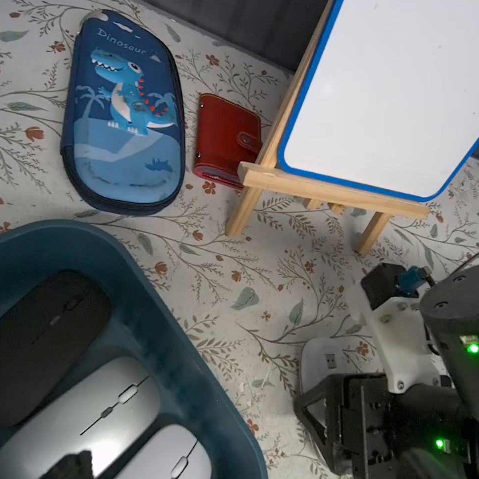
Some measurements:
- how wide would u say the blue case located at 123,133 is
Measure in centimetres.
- 10.7 centimetres
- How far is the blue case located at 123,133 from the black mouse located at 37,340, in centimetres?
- 18.8 centimetres
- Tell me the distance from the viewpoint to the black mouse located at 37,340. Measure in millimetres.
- 229 millimetres
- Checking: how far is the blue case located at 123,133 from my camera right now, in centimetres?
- 31.1 centimetres
